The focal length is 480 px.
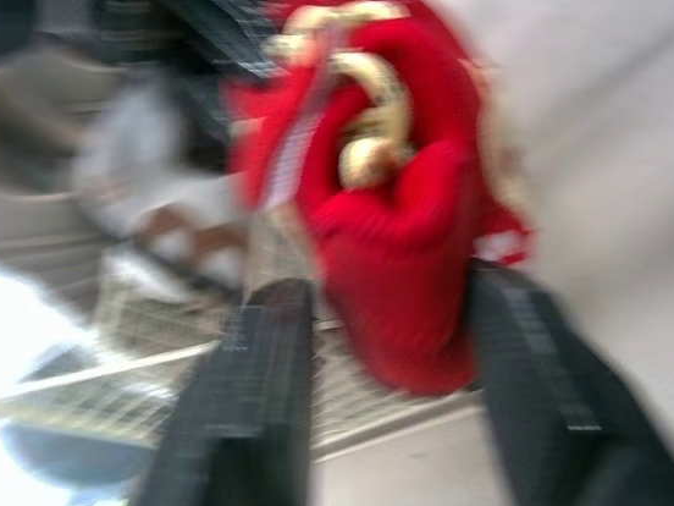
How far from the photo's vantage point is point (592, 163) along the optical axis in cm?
25.1

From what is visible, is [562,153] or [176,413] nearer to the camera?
[176,413]

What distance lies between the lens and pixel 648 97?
0.241 m

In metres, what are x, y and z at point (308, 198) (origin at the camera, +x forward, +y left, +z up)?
(0.088, 0.005, 0.010)

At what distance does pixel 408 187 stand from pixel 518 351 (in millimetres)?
33

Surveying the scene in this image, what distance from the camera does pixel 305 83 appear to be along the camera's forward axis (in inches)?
3.57

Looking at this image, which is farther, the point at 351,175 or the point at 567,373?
the point at 351,175

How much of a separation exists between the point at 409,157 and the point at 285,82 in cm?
2.8

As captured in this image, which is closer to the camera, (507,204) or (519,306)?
(519,306)

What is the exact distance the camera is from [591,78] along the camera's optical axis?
273 millimetres

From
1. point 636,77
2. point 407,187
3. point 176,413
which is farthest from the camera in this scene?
point 636,77

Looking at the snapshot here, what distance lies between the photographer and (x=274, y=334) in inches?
2.76

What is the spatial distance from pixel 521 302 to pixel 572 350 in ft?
0.033

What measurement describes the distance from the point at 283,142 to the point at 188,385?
0.048 metres

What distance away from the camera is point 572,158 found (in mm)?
262

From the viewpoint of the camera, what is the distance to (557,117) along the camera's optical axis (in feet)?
0.920

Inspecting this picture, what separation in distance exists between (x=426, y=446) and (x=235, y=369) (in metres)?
0.221

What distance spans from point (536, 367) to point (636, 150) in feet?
0.717

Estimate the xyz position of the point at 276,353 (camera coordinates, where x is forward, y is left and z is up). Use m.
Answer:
(0.066, 0.008, -0.014)

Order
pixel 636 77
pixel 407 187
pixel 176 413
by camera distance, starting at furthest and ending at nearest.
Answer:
pixel 636 77 > pixel 407 187 > pixel 176 413

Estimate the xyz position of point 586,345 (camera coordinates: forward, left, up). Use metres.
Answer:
(0.066, -0.035, -0.013)

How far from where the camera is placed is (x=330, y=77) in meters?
0.091

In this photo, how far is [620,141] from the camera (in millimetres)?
244
